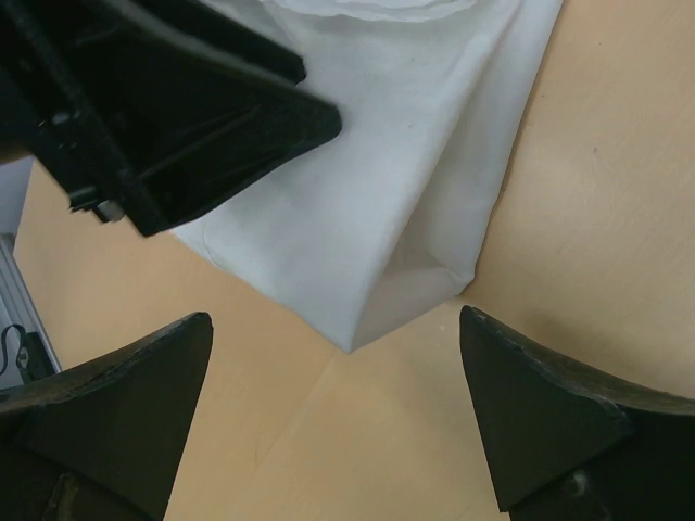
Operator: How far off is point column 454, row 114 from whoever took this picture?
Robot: 16.8 cm.
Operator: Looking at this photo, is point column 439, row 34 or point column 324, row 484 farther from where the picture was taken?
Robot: Point column 324, row 484.
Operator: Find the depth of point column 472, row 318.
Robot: 13.4 cm.
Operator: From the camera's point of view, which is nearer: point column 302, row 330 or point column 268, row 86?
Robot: Point column 268, row 86.
